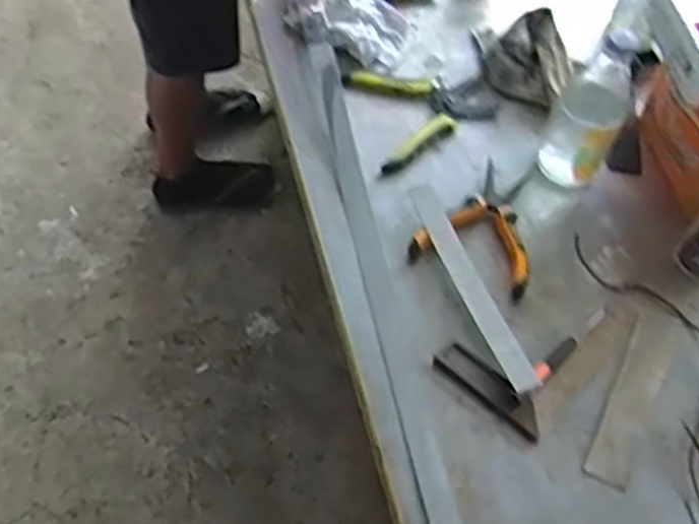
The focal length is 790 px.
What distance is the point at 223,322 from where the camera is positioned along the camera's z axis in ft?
5.08

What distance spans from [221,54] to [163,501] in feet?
2.49

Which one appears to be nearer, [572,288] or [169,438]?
[572,288]

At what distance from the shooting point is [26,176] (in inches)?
67.33

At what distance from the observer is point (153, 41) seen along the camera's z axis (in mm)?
1301

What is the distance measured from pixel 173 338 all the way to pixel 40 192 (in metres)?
0.47

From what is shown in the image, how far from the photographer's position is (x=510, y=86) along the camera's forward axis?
2.898ft

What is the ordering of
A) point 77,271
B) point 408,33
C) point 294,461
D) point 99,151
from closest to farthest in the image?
point 408,33
point 294,461
point 77,271
point 99,151

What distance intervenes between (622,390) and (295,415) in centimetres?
85.3

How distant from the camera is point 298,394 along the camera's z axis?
1.48 m

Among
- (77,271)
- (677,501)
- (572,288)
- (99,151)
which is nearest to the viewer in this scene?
(677,501)

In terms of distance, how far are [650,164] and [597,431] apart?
321mm

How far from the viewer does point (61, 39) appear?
6.267ft

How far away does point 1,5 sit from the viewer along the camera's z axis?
1965 millimetres

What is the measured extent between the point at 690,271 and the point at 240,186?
109.4 centimetres

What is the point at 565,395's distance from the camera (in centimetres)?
67.8

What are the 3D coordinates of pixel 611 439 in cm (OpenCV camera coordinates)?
(22.0, 14.9, 66.3)

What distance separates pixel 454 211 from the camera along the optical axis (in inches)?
30.48

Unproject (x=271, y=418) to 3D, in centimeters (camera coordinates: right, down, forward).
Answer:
(-14.1, 28.6, 144.9)

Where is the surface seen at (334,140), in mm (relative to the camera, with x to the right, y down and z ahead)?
(-15, -126, 826)

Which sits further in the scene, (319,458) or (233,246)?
(233,246)

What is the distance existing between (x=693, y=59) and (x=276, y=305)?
1.05 meters

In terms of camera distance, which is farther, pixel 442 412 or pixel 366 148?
pixel 366 148
